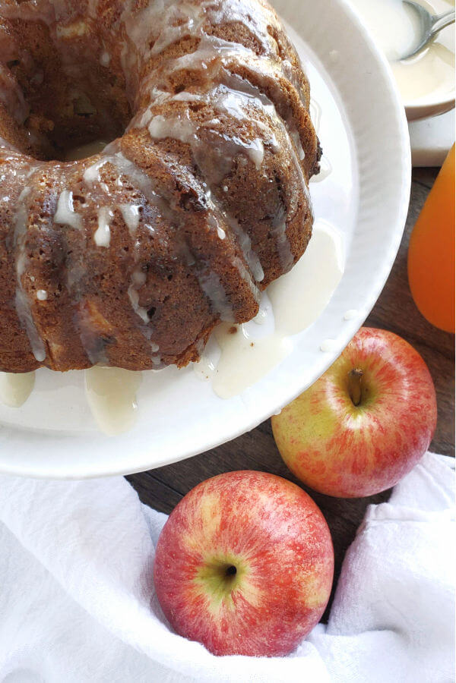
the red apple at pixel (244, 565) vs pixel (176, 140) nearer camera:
pixel (176, 140)
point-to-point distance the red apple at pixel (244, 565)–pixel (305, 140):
16.9 cm
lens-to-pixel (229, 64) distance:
33.0 cm
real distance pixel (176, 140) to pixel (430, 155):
18.3 cm
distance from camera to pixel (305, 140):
35.4 cm
